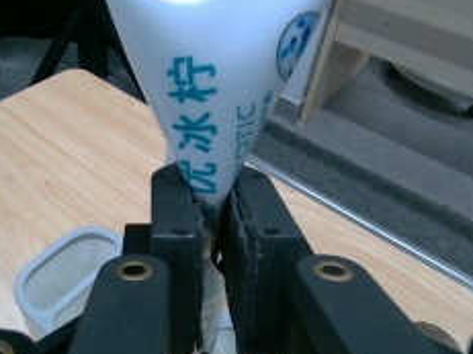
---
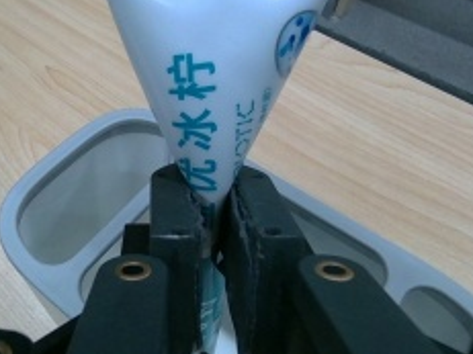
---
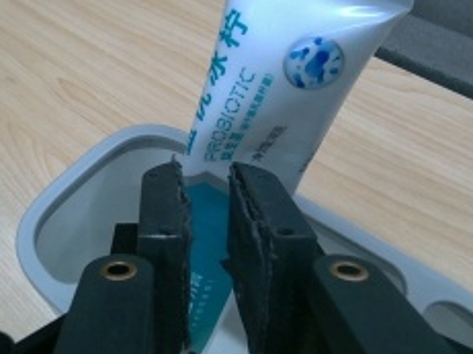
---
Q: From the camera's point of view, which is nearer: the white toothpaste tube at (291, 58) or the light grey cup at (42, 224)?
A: The white toothpaste tube.
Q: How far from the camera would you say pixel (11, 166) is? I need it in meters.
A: ~0.280 m.
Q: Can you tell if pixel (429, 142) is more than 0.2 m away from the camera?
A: Yes.
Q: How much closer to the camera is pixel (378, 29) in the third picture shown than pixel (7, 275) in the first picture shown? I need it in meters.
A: 0.279 m.
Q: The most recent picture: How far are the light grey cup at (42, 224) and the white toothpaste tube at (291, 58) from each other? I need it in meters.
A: ~0.098 m.
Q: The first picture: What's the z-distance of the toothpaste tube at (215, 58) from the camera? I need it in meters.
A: ~0.073 m.
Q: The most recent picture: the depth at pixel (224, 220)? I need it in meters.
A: ~0.117 m.
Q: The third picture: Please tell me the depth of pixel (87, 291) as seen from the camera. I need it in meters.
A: ~0.063 m.
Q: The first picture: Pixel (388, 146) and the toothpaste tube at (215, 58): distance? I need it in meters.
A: ~1.618 m.
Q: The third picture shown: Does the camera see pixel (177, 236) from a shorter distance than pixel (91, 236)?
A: Yes.
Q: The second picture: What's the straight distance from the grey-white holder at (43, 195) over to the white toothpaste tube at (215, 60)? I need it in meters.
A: ~0.103 m.
